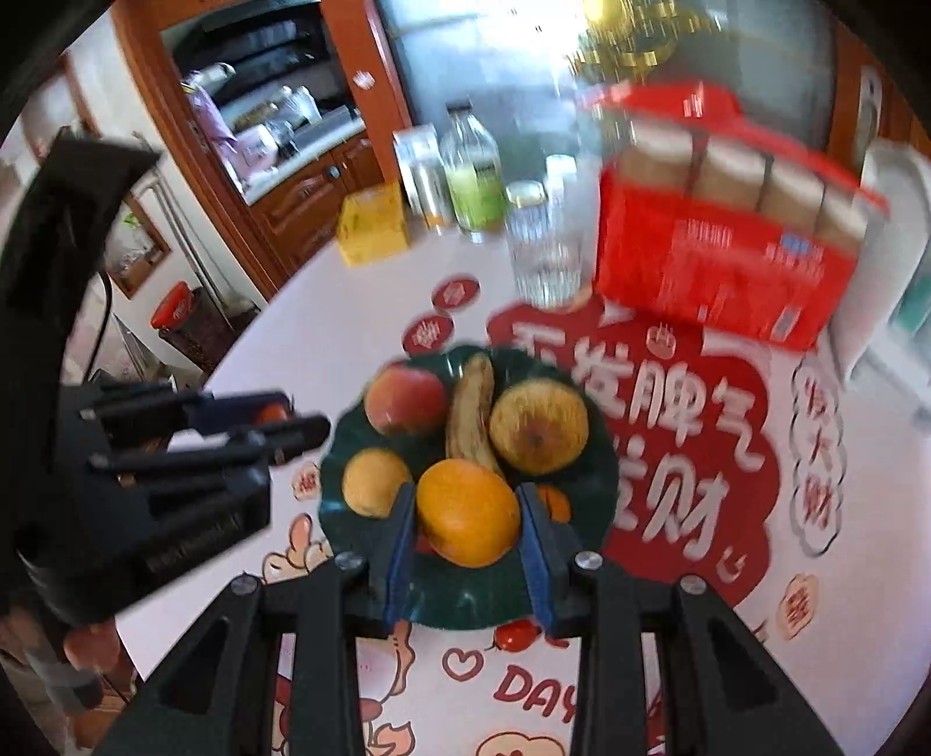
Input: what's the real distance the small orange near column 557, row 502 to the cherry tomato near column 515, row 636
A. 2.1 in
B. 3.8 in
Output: B
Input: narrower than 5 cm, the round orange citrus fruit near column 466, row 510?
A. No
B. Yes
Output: B
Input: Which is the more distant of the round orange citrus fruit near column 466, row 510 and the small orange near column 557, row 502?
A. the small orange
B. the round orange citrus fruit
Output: A
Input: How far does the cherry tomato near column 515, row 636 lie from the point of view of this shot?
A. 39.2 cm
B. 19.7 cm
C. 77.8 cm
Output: B
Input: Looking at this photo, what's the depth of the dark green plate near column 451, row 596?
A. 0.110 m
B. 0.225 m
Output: B
